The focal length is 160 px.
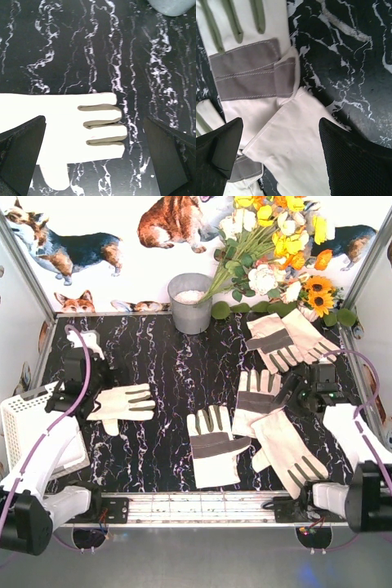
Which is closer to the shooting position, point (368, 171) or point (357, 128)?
point (368, 171)

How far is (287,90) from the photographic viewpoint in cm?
18.7

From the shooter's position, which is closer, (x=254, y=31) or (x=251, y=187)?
(x=254, y=31)

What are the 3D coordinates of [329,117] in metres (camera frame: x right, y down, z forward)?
(0.042, 0.023, 0.192)

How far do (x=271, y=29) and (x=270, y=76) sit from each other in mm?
58

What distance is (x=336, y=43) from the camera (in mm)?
178

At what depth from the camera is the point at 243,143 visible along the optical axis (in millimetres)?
265

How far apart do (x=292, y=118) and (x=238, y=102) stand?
0.09 m

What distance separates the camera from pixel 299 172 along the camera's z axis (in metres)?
0.23

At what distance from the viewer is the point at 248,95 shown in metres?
0.23

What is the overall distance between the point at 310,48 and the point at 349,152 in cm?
13.5

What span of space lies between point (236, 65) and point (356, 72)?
0.513 feet

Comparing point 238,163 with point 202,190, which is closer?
point 202,190

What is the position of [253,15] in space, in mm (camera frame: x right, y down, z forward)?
(-48, -98, 189)

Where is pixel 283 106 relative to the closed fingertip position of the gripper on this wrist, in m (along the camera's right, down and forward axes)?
(-0.001, -0.011, 0.045)

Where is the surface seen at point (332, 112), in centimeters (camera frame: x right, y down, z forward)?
(4.8, 1.8, 20.5)

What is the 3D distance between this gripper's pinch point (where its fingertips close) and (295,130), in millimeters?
68

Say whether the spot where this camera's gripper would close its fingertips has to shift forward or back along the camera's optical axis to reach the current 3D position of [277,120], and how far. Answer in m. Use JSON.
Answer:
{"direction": "forward", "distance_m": 0.052}

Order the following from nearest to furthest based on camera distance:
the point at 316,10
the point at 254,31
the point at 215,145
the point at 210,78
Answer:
the point at 215,145 → the point at 316,10 → the point at 254,31 → the point at 210,78

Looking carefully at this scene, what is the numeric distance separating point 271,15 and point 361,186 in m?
0.18

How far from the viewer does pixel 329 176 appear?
4.61 inches

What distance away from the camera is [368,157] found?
66mm

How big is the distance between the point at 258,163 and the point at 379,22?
261 mm

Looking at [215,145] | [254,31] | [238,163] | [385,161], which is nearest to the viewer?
[385,161]

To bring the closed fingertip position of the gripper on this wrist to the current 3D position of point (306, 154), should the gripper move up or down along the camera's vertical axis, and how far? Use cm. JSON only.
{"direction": "down", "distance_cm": 5.8}

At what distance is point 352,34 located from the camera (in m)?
0.17

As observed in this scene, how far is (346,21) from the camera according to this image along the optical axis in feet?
0.55
